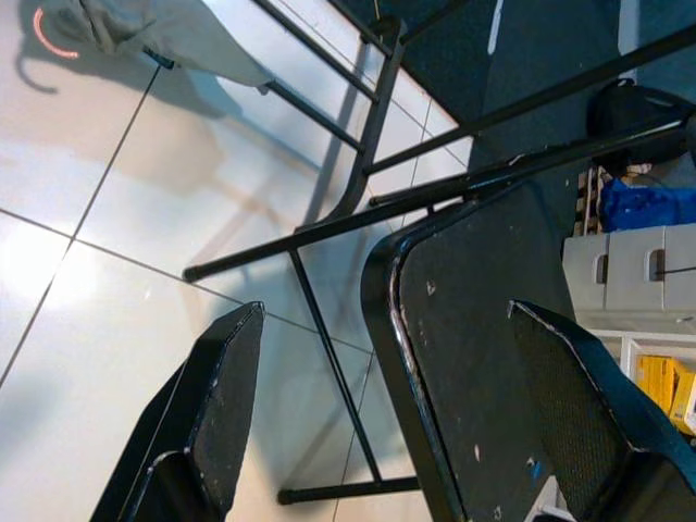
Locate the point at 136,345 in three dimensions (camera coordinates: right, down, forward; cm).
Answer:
(-30.9, 12.9, 63.7)

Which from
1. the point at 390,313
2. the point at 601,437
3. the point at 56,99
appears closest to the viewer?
the point at 601,437

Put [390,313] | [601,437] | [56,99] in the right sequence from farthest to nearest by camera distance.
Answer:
[56,99]
[390,313]
[601,437]

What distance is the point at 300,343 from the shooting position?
814 millimetres

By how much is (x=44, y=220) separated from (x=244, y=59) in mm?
355

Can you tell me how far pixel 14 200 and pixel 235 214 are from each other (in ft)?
0.990

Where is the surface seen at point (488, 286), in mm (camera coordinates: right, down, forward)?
(160, 34, 506)

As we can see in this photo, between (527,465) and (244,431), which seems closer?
(244,431)

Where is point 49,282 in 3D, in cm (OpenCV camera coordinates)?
(-39.5, 3.4, 57.7)

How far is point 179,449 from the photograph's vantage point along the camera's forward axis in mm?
68

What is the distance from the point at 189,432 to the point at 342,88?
0.958 metres

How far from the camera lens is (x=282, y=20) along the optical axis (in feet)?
2.607

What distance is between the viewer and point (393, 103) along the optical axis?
1.051m

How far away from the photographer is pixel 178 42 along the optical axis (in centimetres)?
59.6

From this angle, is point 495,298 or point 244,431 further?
point 495,298

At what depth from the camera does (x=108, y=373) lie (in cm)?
61.1

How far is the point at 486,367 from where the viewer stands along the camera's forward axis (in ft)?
1.598

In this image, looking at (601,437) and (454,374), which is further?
(454,374)

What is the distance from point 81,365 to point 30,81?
0.382m

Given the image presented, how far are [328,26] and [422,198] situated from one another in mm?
593

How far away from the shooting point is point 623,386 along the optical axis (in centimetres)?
7.8

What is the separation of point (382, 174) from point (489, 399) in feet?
2.103

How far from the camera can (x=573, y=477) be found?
0.082 metres
